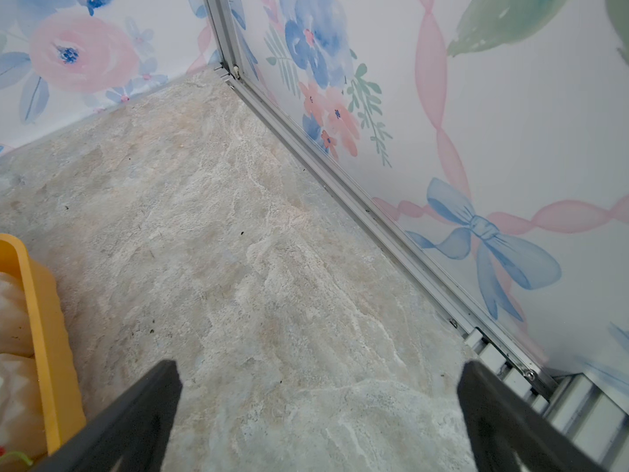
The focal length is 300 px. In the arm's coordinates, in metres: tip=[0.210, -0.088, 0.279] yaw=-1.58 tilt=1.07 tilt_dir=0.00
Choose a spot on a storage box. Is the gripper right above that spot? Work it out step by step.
Storage box: at (46, 323)
Going straight down, the gripper lands at: (330, 413)
Error right in the image ≈ -0.290 m
Error up in the image ≈ 0.067 m
Image right, in the arm's axes = (cos(yaw), sin(yaw)) = (cos(-1.58), sin(-1.58)) = (-0.009, -1.000)
Image up, in the arm's axes = (-sin(yaw), cos(yaw)) = (1.000, -0.009)
Move = error right · image right + error up · image up = -0.290 · (-0.009, -1.000) + 0.067 · (1.000, -0.009) = (0.070, 0.289) m
Goal = tip + move = (0.210, -0.088) + (0.070, 0.289) = (0.280, 0.201) m
Length of the move = √(0.070² + 0.289²) = 0.297 m
Lined up (within 0.02 m)? 0.297 ≥ 0.02, so no
